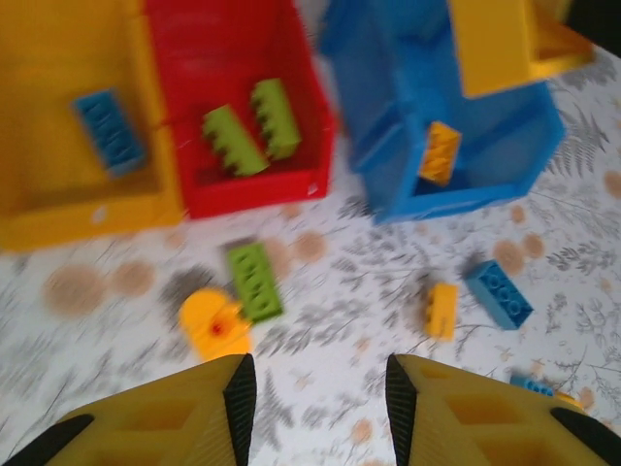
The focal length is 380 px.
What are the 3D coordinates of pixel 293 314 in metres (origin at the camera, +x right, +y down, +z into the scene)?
(-0.017, 0.069, 0.323)

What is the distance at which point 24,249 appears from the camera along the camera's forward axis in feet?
0.823

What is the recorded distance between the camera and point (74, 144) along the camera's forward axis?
0.993 feet

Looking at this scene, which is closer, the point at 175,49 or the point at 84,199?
the point at 84,199

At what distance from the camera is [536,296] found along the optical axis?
15.81 inches

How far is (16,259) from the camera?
27.4 cm

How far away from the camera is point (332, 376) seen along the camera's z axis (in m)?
0.319

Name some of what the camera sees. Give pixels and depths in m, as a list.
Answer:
- yellow-orange container (58, 209): 0.249 m
- blue brick (109, 131): 0.297 m
- green brick (254, 282): 0.312 m
- orange brick (439, 152): 0.385 m

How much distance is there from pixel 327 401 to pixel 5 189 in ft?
0.941

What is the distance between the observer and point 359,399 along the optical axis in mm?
320

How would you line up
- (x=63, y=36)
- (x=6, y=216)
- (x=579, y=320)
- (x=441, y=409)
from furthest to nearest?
(x=579, y=320), (x=63, y=36), (x=6, y=216), (x=441, y=409)

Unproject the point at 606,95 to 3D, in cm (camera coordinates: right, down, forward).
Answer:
(41.2, -19.4, 52.5)

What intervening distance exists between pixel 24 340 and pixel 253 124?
0.247m

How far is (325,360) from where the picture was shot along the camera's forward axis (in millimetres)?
320

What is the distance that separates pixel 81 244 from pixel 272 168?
16.6 centimetres

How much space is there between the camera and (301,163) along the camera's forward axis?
1.111ft

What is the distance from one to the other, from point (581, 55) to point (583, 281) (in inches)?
13.68
